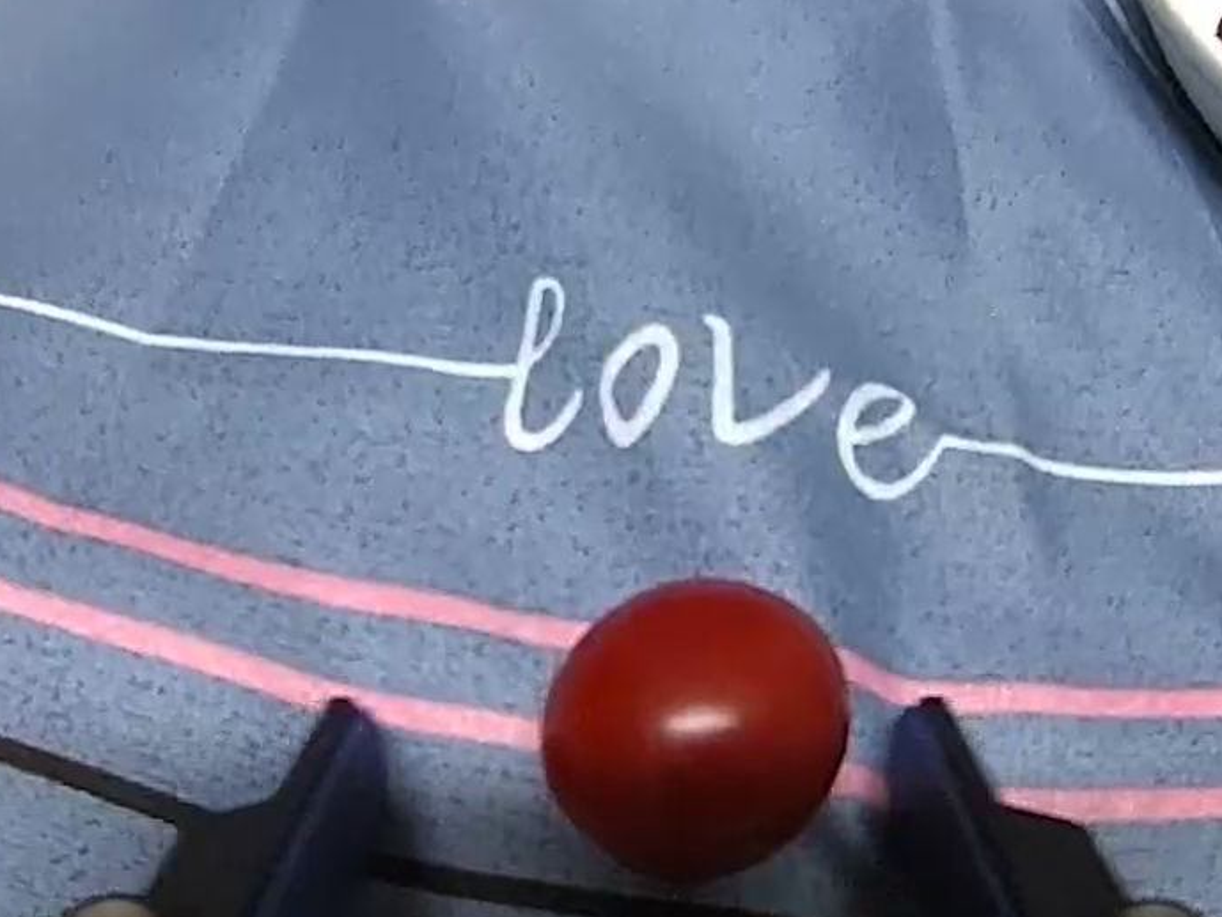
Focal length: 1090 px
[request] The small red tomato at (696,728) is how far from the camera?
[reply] Maybe 100mm.
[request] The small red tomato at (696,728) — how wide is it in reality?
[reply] My estimate is 32mm.
